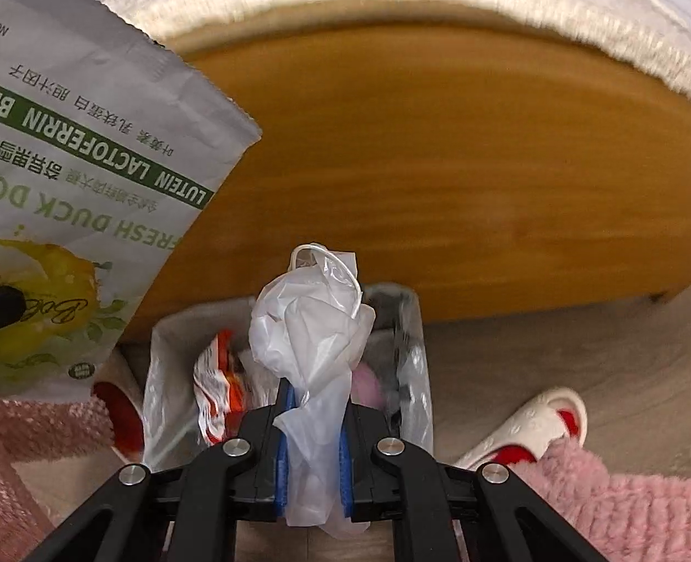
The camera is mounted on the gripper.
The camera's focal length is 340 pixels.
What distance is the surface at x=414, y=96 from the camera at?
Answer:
15.1 centimeters.
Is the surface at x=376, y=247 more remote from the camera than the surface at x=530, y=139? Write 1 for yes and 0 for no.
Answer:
1
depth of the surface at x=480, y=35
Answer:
11.7 centimeters.
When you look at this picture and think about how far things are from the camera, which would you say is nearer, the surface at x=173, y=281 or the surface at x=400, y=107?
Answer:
The surface at x=400, y=107.
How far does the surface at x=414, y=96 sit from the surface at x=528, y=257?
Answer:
21.0 centimeters.
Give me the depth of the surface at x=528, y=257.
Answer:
29.2 centimeters.
